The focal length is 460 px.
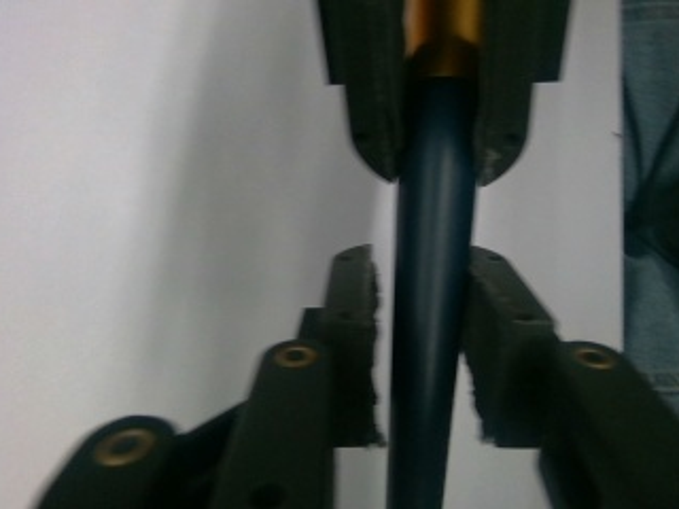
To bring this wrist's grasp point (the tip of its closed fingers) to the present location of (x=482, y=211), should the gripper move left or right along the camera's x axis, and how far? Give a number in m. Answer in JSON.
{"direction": "right", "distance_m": 0.038}

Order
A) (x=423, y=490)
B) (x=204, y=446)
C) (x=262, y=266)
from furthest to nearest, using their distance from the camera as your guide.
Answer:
(x=262, y=266)
(x=423, y=490)
(x=204, y=446)

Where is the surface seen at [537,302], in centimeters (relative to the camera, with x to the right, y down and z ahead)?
(3.4, 0.8, 7.6)

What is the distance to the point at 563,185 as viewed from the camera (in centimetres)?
17.5

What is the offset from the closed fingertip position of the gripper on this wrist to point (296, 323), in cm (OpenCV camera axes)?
(-3.5, 2.0, 7.1)

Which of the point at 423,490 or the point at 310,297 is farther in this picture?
the point at 310,297

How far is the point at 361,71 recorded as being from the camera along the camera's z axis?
0.069m

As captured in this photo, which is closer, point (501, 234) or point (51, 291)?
point (501, 234)

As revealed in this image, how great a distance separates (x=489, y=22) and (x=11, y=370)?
221 millimetres

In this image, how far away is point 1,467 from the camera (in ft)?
0.627

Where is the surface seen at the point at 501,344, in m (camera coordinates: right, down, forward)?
(0.026, 0.014, 0.071)

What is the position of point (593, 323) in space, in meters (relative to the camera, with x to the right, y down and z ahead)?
(0.094, 0.026, 0.164)

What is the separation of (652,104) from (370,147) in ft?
0.859

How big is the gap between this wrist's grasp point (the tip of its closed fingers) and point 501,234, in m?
0.079

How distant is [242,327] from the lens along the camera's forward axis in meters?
0.187

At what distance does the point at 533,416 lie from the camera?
0.236ft

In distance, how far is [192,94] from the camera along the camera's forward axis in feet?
0.690

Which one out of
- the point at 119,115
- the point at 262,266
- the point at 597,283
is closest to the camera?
the point at 597,283

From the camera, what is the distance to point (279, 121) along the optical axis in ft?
0.661

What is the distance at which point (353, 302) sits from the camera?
0.082 meters

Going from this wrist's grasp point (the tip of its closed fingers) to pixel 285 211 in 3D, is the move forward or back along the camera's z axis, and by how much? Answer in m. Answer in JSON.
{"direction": "forward", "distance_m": 0.081}

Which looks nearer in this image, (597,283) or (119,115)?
(597,283)

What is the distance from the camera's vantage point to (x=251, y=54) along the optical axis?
0.688 feet

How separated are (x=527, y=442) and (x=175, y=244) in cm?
16.3

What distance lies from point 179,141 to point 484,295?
0.169 m

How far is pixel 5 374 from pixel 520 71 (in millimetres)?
224
